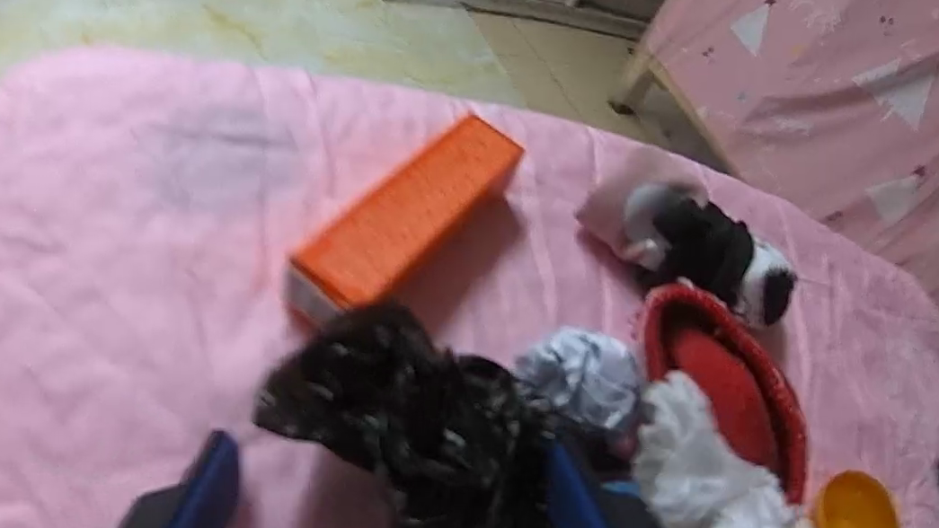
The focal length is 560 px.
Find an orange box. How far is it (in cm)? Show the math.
Location: (410, 213)
Opposite edges: (372, 186), (430, 258)
Span in pixels = sqrt((430 - 372)^2 + (258 - 186)^2) = 92 px
Actual span ≈ 2.6 cm
Distance = focal length * actual span / span in pixels = 560 * 2.6 / 92 = 15.8 cm
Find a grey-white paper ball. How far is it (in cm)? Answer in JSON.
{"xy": [580, 374], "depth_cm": 13.4}
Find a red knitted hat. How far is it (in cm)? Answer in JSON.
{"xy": [733, 392], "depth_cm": 10.1}
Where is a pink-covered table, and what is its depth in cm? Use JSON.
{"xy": [23, 285], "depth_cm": 13.8}
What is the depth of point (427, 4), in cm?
179.4
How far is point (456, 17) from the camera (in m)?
1.781
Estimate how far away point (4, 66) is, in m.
1.221
